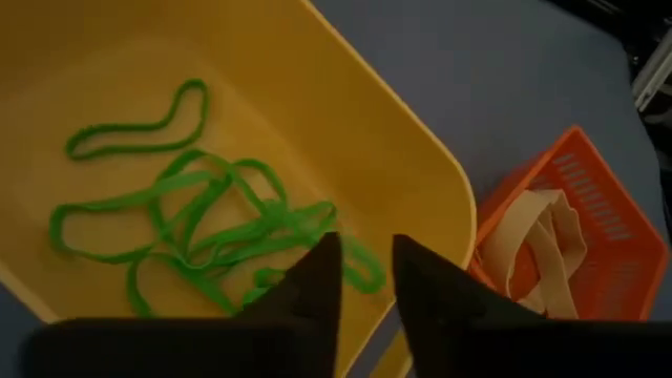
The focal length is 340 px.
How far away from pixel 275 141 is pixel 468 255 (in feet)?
0.41

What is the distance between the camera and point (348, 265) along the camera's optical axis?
192mm

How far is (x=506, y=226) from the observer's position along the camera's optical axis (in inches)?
7.09

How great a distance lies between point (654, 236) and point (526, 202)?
4.92 inches

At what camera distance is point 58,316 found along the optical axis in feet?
0.34

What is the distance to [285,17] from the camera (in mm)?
150

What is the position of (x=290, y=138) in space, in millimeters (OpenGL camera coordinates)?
(-28, 32, -200)

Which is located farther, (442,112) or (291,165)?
(442,112)

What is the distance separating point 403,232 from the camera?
17.2cm

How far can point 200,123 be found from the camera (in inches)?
7.32

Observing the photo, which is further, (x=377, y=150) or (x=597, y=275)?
(x=597, y=275)

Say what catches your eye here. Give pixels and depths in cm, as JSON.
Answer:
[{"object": "yellow basket", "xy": [347, 125], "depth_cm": 16.7}, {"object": "orange basket", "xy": [588, 210], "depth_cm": 25.3}]

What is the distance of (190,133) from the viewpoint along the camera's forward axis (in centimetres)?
18.3

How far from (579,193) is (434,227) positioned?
6.71 inches

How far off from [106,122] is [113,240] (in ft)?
0.20

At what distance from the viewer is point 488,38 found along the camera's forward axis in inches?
12.72

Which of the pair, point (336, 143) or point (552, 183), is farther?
point (552, 183)

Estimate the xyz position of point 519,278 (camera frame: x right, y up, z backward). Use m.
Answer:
(0.123, -0.059, -0.230)
